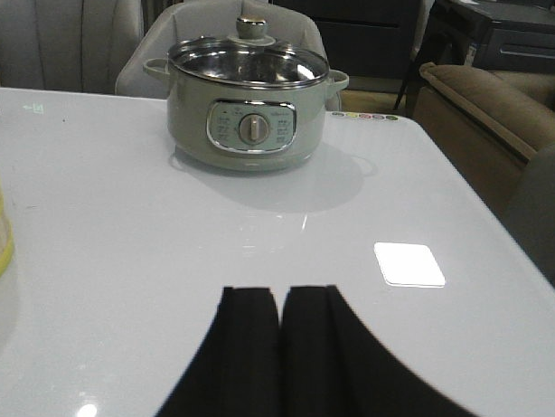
**Check which of the spot at pixel column 141, row 90 and the spot at pixel column 300, row 361 is farther from the camera.**
the spot at pixel column 141, row 90

**How far does the spot at pixel column 281, row 30 lie from the point of view of this shot?**
around 1010 mm

**Guess how far the spot at pixel column 484, row 296 is from the lens.**
around 493 mm

